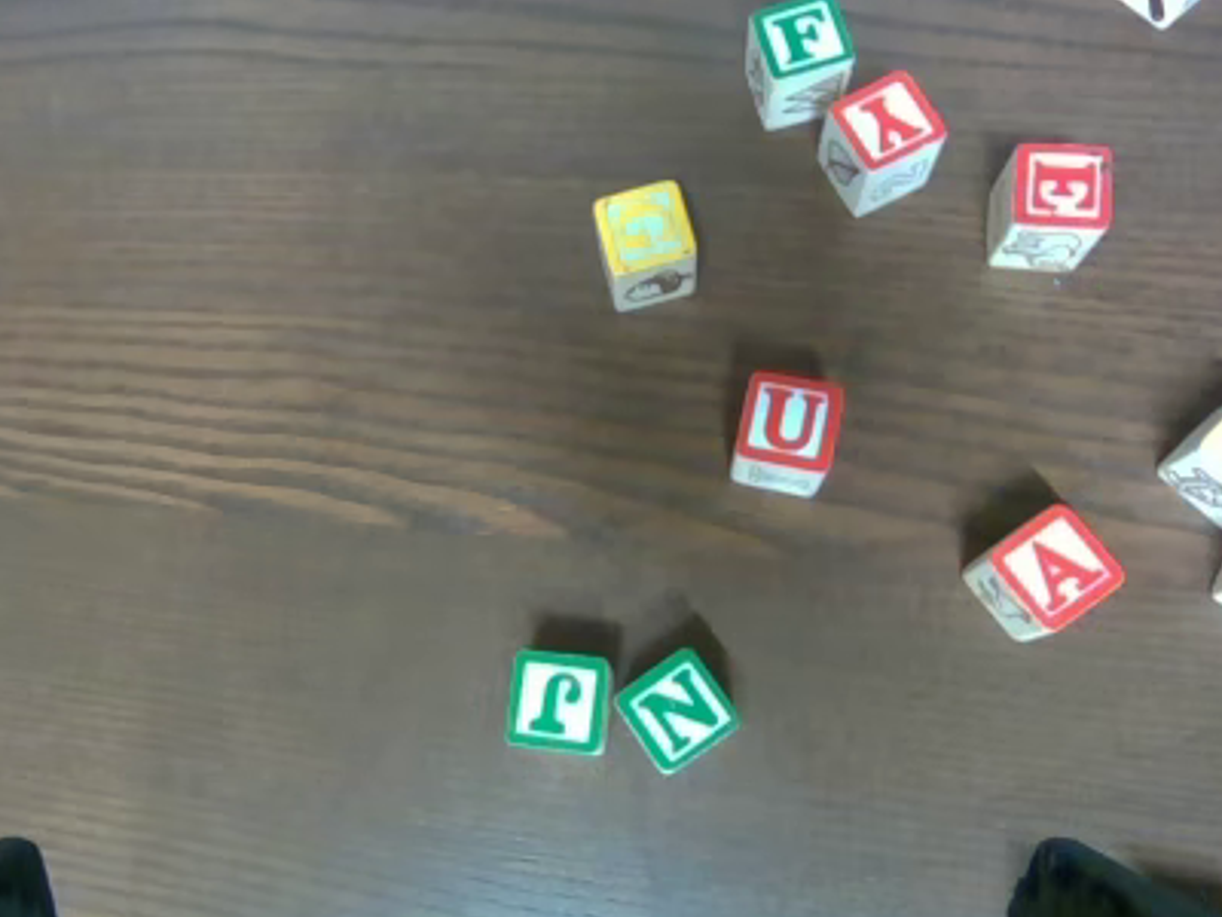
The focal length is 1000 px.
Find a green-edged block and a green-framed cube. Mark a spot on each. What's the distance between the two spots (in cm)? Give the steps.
Green-edged block: pixel (676, 710), depth ≈ 30.8 cm
Green-framed cube: pixel (804, 84), depth ≈ 35.3 cm
Difference in the image plane ≈ 22.3 cm
Depth difference = 35.3 − 30.8 = 4.5 cm
Total distance = √(difference in the image plane² + depth difference²) = √(22.3² + 4.5²) = 22.7 cm
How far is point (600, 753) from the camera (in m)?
0.310
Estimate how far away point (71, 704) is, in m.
0.371
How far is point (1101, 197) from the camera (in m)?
0.321
